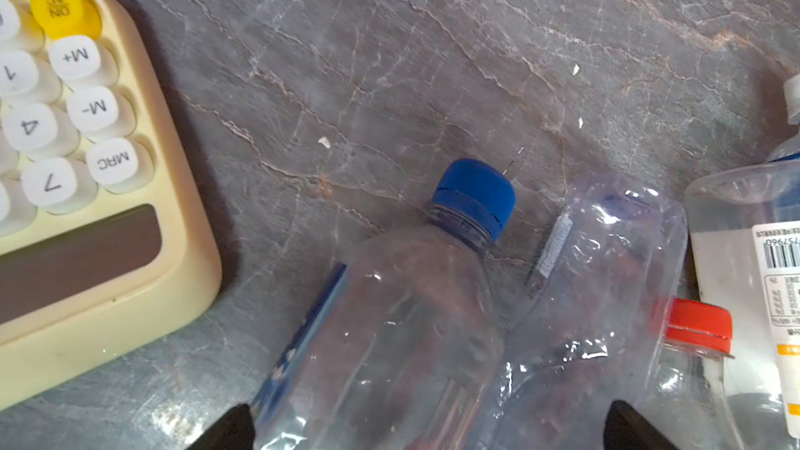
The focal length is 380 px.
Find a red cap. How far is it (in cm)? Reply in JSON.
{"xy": [702, 325], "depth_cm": 15.8}
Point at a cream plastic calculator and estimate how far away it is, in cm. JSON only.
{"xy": [58, 257], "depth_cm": 12.6}
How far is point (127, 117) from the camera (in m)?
0.136
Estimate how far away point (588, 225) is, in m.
0.194
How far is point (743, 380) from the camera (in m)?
0.170
